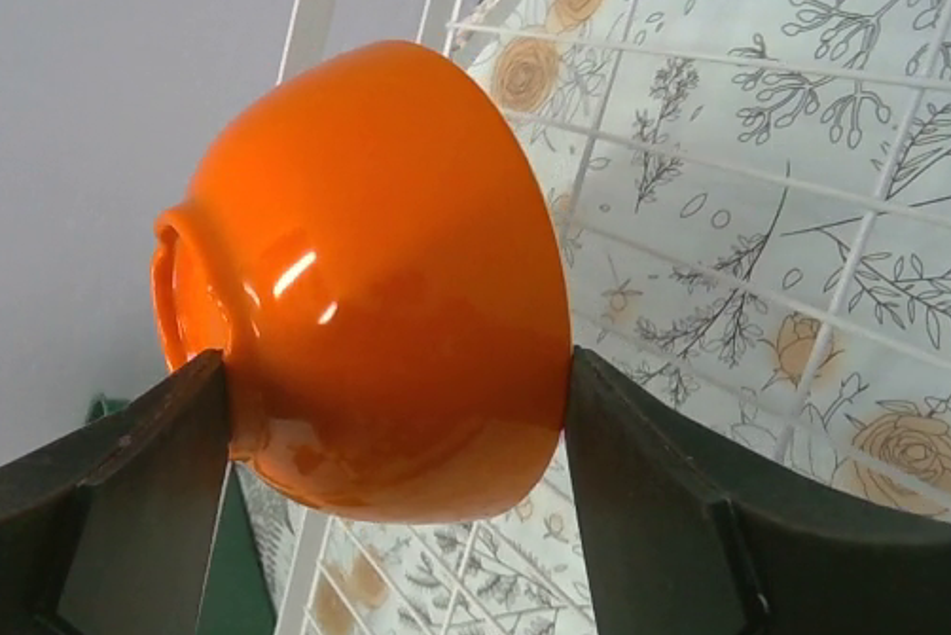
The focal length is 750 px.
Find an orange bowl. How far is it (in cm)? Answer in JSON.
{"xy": [358, 245], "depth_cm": 12.7}
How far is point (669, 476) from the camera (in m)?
0.087
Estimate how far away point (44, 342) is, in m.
0.507
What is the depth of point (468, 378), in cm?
13.0
